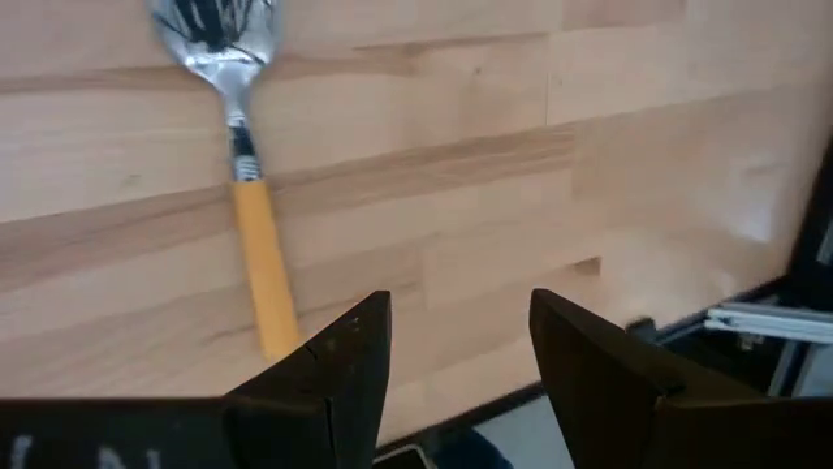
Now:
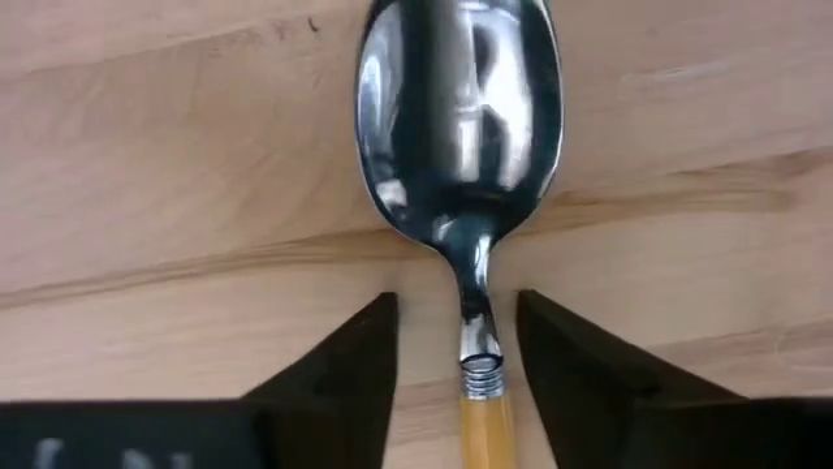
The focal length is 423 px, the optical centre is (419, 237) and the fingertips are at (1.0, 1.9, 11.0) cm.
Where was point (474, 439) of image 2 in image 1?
[243, 215]
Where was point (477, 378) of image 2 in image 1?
[243, 166]
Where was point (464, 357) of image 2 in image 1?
[233, 156]
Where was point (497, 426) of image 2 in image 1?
[259, 204]
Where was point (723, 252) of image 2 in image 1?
[384, 98]
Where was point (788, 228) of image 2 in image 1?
[417, 87]
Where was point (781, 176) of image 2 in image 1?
[408, 55]
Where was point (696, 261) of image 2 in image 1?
[370, 103]
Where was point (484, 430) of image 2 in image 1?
[249, 207]
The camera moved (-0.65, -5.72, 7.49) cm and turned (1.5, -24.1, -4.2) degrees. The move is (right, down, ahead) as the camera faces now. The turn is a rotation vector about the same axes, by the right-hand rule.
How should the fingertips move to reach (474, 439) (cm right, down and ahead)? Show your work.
Same point in image 1: (243, 215)
Lens distortion: small
With the camera's turn undone = (243, 215) rotated by (-1.5, 24.1, 4.2) degrees = (432, 222)
Disparity in y = 222 - 439 = -217 px
Pixels from centre = 222 - 237 = -15 px
Depth = (focal length × move down - pixels from centre × move ahead) / disparity = (423 × (-5.72) - (-15) × 7.49) / (-217) = (-2419.56 - (-112.35)) / (-217) = -2307.21 / (-217) = 10.6 cm
Right of the camera = (x - centre x) × depth / focal length = (474 - 419) × 10.6 / 423 = 1.4 cm
Down from the camera = (y - centre y) × depth / focal length = (439 - 237) × 10.6 / 423 = 5.1 cm
Offset = (right, down, depth) - fingertips = (1.4, 5.1, 10.6) - (1.0, 1.9, 11.0) = (0.4, 3.2, -0.4) cm
Between the fingers? no
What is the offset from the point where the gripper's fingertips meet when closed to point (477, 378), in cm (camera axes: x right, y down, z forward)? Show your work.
Same point in image 1: (243, 166)
Lens distortion: small
With the camera's turn undone = (243, 166) rotated by (-1.5, 24.1, 4.2) degrees = (435, 177)
Disparity in y = 177 - 378 = -201 px
Pixels from centre = 177 - 237 = -60 px
Depth = (focal length × move down - pixels from centre × move ahead) / disparity = (423 × (-5.72) - (-60) × 7.49) / (-201) = (-2419.56 - (-449.4)) / (-201) = -1970.16 / (-201) = 9.8 cm
Right of the camera = (x - centre x) × depth / focal length = (477 - 419) × 9.8 / 423 = 1.3 cm
Down from the camera = (y - centre y) × depth / focal length = (378 - 237) × 9.8 / 423 = 3.3 cm
Offset = (right, down, depth) - fingertips = (1.3, 3.3, 9.8) - (1.0, 1.9, 11.0) = (0.3, 1.4, -1.2) cm
Between the fingers? yes
